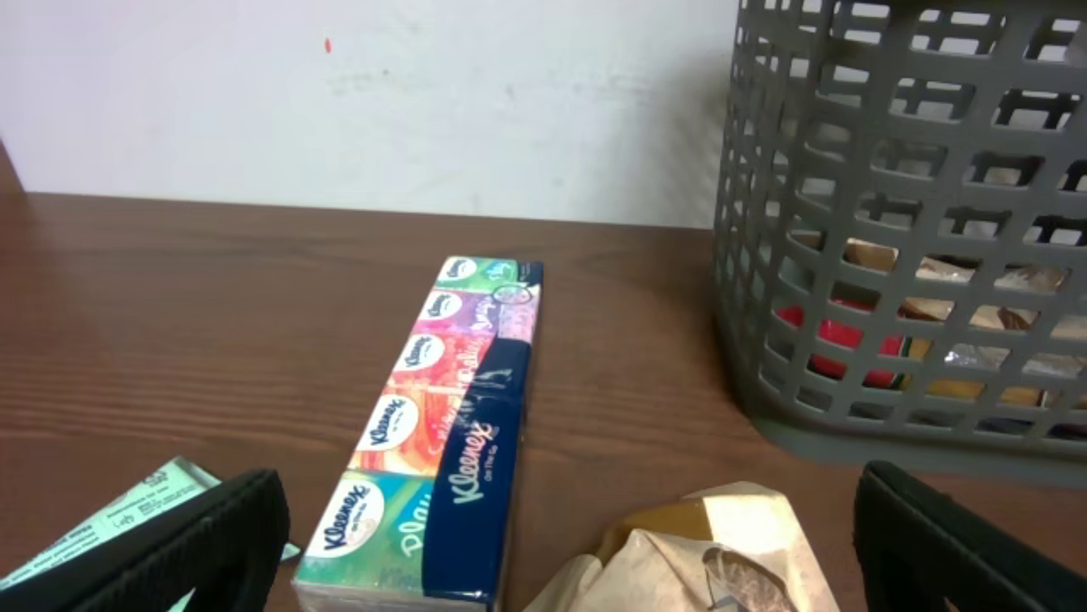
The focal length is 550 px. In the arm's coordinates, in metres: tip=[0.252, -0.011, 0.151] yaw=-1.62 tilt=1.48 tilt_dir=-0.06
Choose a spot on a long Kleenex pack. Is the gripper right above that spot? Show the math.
Long Kleenex pack: at (405, 553)
Spot straight below the gripper: below the image
Error right in the image: about -0.046 m
Error up in the image: about 0.066 m
Image right, in the arm's axes = (cos(yaw), sin(yaw)) = (cos(-1.62), sin(-1.62)) = (-0.049, -0.999)
Image up, in the arm's axes = (-sin(yaw), cos(yaw)) = (0.999, -0.049)
Move = error right * image right + error up * image up = -0.046 * (-0.049, -0.999) + 0.066 * (0.999, -0.049) = (0.068, 0.043) m
New position = tip + move = (0.252, -0.011) + (0.068, 0.043) = (0.320, 0.032) m
Distance to move = sqrt(0.068^2 + 0.043^2) = 0.080 m
Lined up (within 0.02 m)? 0.080 >= 0.02, so no
